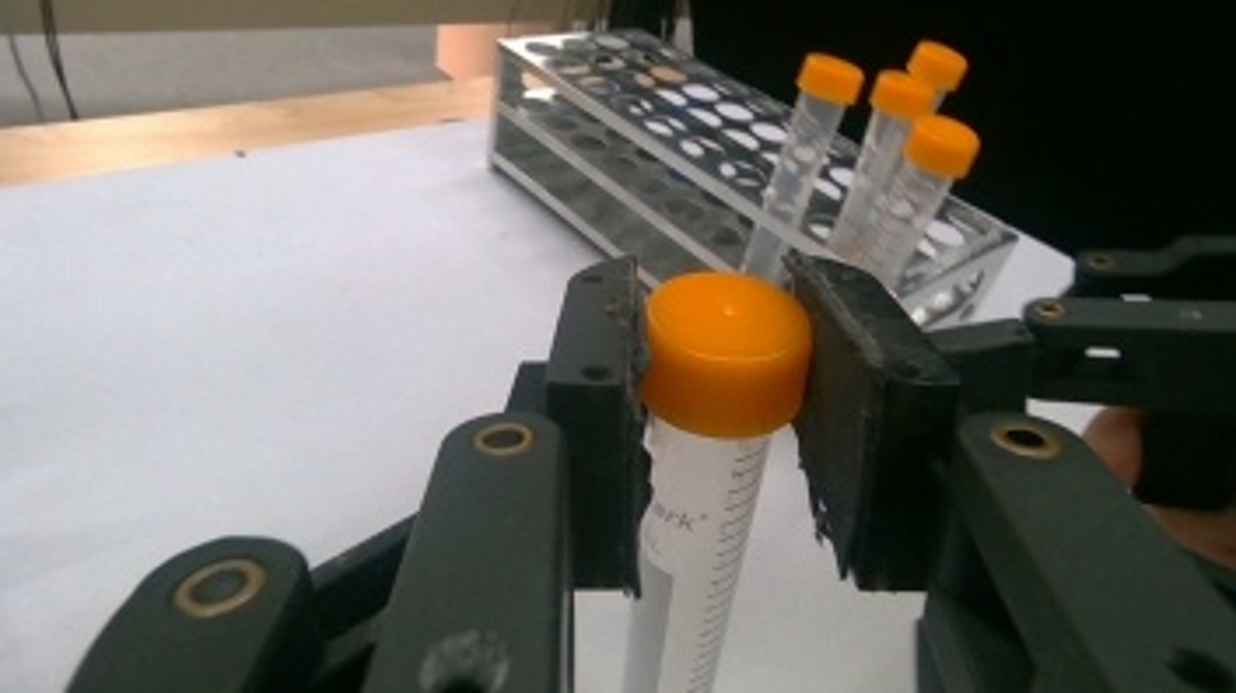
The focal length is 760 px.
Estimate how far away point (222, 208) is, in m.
0.345
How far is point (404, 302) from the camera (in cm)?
31.9
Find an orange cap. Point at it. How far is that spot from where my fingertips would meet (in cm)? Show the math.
Where the fingertips would meet: at (703, 324), depth ≈ 11.2 cm
Orange cap: at (726, 351), depth ≈ 7.9 cm
Ahead = object depth − fingertip depth = 7.9 − 11.2 = -3.3 cm
Right of the fingertips ≈ 0.0 cm
Down from the fingertips ≈ 0.2 cm
Straight-line distance = √(ahead² + right² + down²) = √((-3.3)² + 0.0² + 0.2²) = 3.3 cm
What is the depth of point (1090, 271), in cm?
16.1
